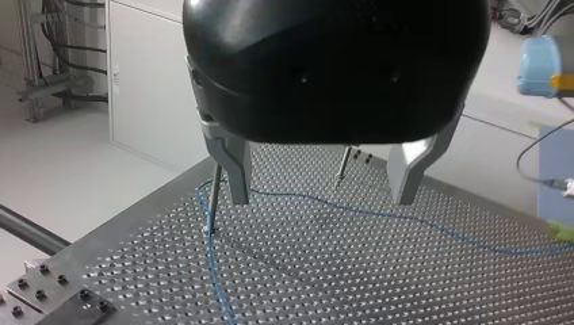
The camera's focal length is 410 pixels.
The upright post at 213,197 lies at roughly 0.62 m from the camera.
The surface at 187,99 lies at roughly 1.73 m from the camera.
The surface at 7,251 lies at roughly 1.36 m from the camera.
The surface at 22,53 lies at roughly 1.92 m from the camera.
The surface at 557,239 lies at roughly 0.85 m from the camera.
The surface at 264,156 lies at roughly 0.89 m from the camera.
